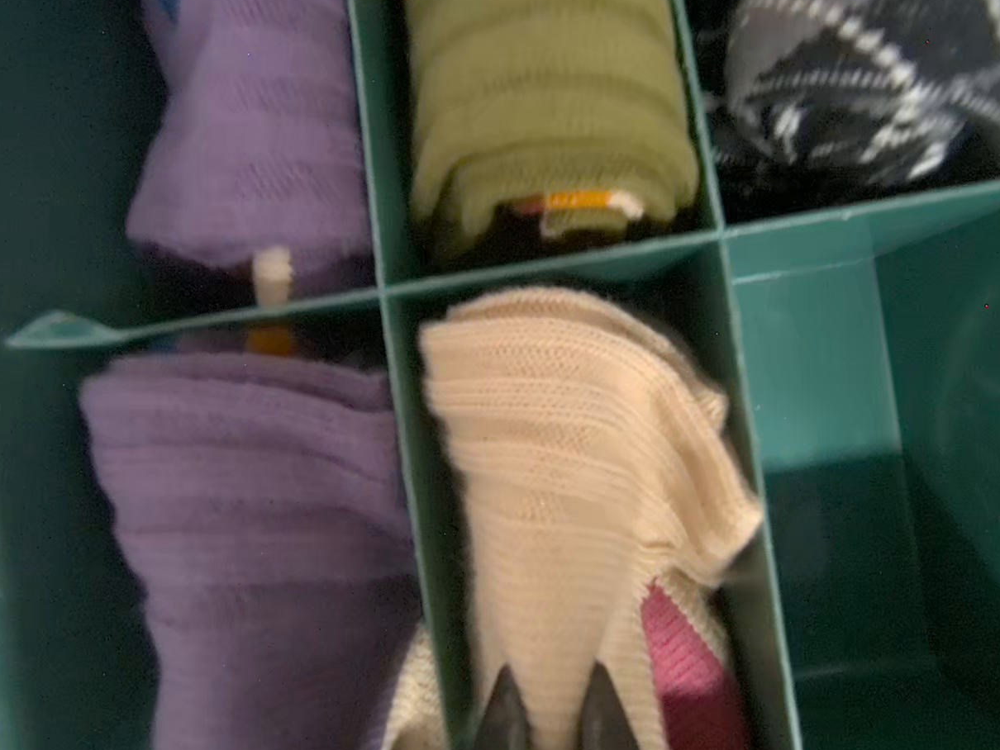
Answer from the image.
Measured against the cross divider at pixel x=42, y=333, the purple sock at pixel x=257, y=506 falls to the right in the image.
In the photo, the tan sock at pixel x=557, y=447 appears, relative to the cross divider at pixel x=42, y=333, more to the right.
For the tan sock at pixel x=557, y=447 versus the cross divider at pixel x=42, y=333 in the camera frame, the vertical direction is down.
